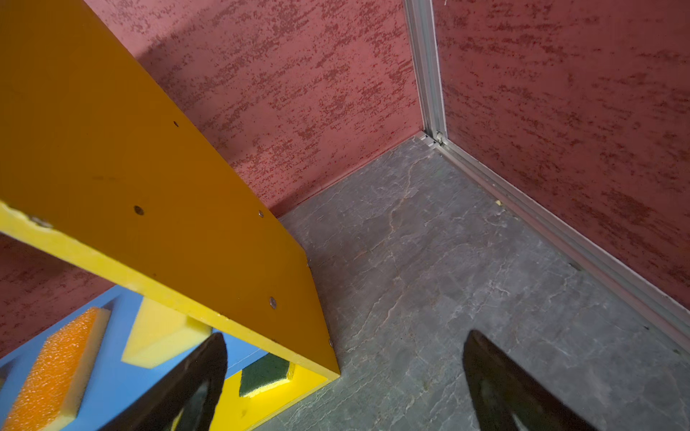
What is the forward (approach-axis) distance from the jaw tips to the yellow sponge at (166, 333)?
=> 7.7 cm
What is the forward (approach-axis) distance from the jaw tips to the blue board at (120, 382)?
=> 7.6 cm
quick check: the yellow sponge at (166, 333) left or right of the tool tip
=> left
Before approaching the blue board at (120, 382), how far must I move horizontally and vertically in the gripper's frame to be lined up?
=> left 21.4 cm, then down 15.6 cm
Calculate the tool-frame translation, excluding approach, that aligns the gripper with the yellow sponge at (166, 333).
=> left 15.0 cm, then down 9.1 cm
